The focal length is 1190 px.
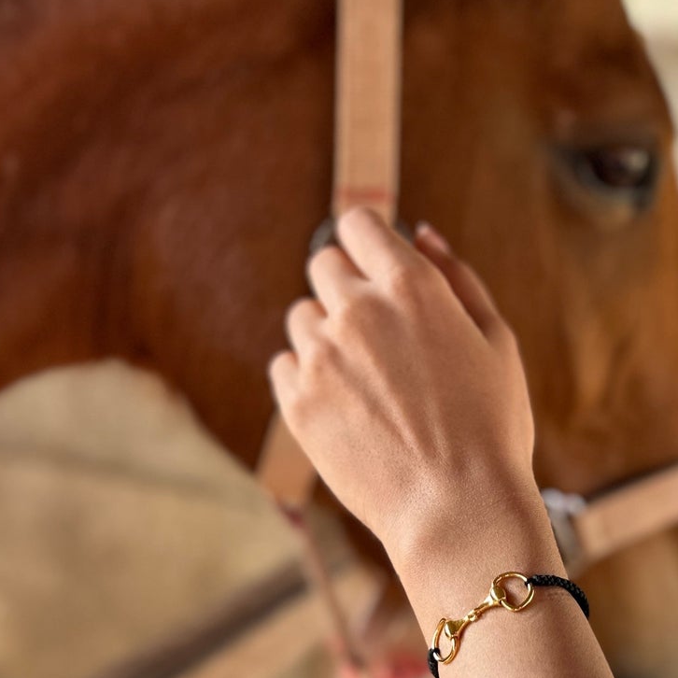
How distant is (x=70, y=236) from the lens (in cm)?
78

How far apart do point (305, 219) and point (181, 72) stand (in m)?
0.12

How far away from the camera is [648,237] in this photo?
792 millimetres

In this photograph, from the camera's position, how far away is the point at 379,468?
452 millimetres

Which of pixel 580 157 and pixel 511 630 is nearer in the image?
pixel 511 630

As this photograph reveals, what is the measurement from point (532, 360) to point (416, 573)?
1.22ft

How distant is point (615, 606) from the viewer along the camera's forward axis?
82 centimetres

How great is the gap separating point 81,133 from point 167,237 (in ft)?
0.27

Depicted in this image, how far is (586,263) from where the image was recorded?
0.78m

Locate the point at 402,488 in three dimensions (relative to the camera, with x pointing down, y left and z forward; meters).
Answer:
(0.06, -0.02, 0.44)

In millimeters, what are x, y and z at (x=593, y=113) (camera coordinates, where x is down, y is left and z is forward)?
(-143, -162, 762)

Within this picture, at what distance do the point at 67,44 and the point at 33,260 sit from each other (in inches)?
5.4

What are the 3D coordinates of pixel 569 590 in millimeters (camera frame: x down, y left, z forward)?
(88, -81, 409)

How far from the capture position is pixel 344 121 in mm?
732

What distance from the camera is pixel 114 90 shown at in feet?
2.50

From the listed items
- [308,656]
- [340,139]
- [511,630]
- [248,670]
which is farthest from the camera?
[308,656]

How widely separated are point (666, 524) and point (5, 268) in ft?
1.57

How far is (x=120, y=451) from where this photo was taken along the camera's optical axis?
145 cm

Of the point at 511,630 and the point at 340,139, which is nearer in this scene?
the point at 511,630

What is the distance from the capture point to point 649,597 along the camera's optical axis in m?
0.83

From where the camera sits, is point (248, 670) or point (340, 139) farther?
point (248, 670)

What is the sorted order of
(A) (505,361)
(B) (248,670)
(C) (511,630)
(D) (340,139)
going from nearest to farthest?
(C) (511,630), (A) (505,361), (D) (340,139), (B) (248,670)

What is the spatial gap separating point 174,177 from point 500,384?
14.3 inches
